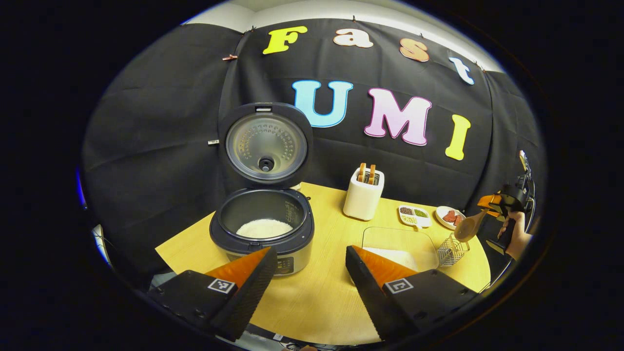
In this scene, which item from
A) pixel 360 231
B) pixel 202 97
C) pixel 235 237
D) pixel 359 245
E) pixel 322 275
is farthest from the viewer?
pixel 202 97

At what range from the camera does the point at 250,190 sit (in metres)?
0.405

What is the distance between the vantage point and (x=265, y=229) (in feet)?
1.317

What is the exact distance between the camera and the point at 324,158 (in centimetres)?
83.0

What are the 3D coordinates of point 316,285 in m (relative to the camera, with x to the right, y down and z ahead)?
(0.006, 0.282, 0.289)

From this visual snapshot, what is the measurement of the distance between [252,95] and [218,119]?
0.959 feet

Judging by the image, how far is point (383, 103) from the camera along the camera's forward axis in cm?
65.5

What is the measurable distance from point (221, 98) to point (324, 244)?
3.689 ft

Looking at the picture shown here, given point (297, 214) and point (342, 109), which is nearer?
point (297, 214)

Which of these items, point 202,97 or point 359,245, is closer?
point 359,245

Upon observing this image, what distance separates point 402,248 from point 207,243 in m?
0.616

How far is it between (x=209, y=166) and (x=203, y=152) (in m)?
0.123

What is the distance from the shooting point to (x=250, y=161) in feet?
1.300

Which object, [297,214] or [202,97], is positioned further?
[202,97]

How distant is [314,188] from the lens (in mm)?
801

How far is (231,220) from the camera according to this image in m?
0.349

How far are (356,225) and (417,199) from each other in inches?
19.66

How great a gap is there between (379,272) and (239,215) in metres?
0.387

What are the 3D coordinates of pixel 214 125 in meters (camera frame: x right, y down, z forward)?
(-0.651, -0.410, 0.812)

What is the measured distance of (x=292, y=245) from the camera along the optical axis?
0.825 feet

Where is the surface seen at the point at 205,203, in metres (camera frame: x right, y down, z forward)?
(-0.729, 0.176, 0.865)

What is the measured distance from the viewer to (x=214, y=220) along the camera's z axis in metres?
0.283

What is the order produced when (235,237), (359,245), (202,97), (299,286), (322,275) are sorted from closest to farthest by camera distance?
(235,237)
(299,286)
(322,275)
(359,245)
(202,97)
